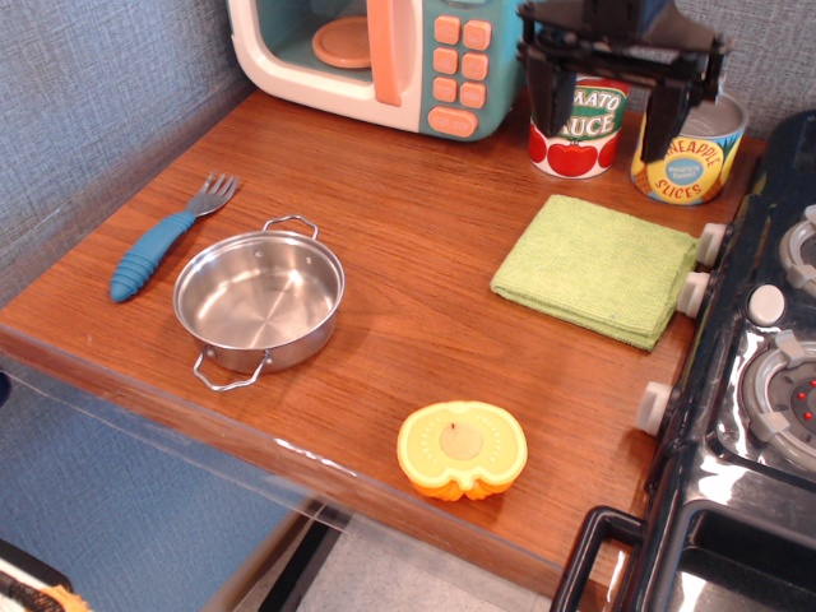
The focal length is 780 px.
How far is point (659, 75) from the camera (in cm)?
36.2
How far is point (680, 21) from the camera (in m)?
0.356
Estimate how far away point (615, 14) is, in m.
0.347
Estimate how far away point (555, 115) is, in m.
0.409
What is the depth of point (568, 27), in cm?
36.7
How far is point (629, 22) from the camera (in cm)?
34.6
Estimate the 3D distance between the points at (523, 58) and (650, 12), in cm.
7.0
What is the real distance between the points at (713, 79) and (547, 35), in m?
0.083
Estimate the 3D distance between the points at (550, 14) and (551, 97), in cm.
4.1
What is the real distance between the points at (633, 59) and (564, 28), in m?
0.037
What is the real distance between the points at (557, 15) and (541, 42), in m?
0.016
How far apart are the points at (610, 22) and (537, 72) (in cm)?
4.8
